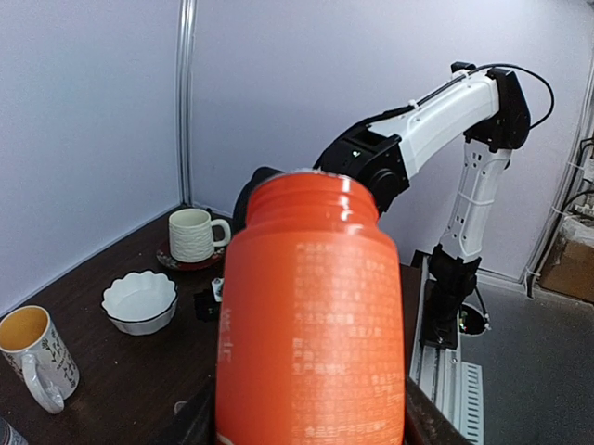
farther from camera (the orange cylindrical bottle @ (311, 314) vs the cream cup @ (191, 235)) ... the cream cup
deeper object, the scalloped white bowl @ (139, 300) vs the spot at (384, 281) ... the scalloped white bowl @ (139, 300)
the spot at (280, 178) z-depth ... 8.7 cm
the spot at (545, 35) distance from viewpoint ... 43.5 cm
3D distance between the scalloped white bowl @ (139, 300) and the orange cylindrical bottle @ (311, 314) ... 54.5 cm
